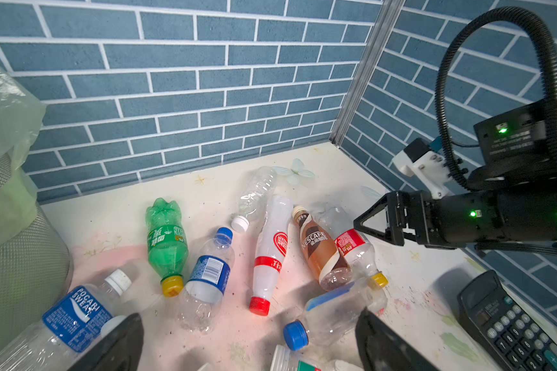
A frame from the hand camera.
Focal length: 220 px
**Question:** In the picture, is moving to the green bottle located at 167,246 from the centre a move away from or towards the right edge?
**Answer:** away from

**Question:** If I tell someone standing where the camera is to look left of the white red-capped bottle located at 272,241 to find the green bottle located at 167,246, is that correct advice?
**Answer:** yes

